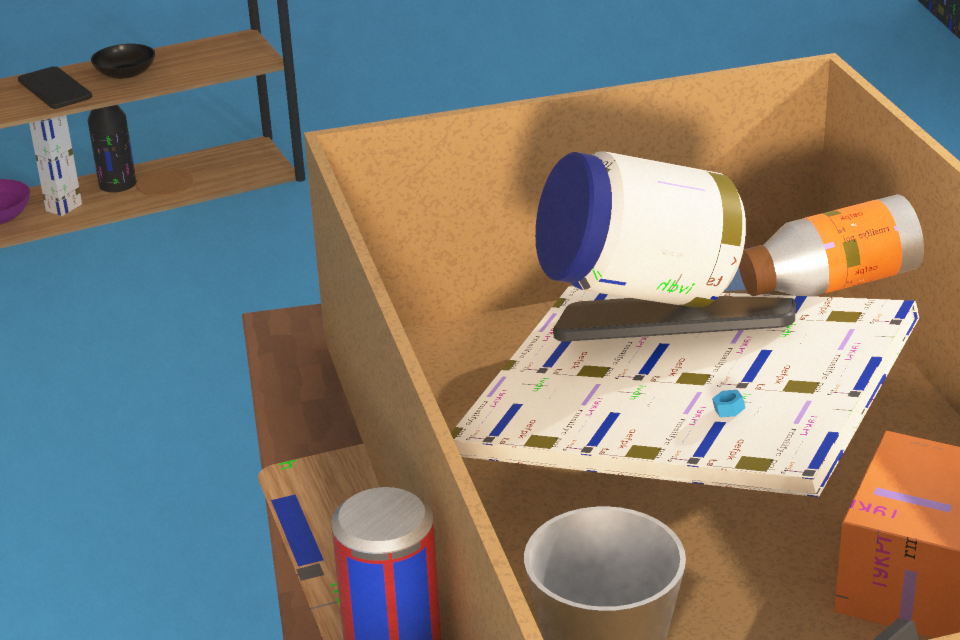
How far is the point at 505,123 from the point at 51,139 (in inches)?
66.17

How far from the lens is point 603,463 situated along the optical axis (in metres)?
1.023

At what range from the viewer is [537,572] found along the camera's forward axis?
96.8 centimetres

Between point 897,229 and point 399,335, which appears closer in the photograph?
point 399,335

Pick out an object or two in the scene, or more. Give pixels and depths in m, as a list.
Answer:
- phone [671, 317]: 1.084 m
- jar [640, 228]: 1.032 m

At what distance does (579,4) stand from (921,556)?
2682 millimetres

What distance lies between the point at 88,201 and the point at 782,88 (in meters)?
1.806

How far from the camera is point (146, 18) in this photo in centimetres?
356.3

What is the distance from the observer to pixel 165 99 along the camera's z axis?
10.564 ft

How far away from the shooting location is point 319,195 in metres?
1.186

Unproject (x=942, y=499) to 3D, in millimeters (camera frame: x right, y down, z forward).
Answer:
(265, 103, 997)

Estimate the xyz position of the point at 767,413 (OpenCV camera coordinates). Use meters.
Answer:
(0.165, 0.054, 1.002)

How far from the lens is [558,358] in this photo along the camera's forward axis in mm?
1119

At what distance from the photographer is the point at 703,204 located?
1.052m

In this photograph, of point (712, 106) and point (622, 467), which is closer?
point (622, 467)

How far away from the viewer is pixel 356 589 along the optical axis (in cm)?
90.1

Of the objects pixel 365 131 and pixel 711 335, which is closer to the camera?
pixel 711 335

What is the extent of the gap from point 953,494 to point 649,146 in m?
0.390
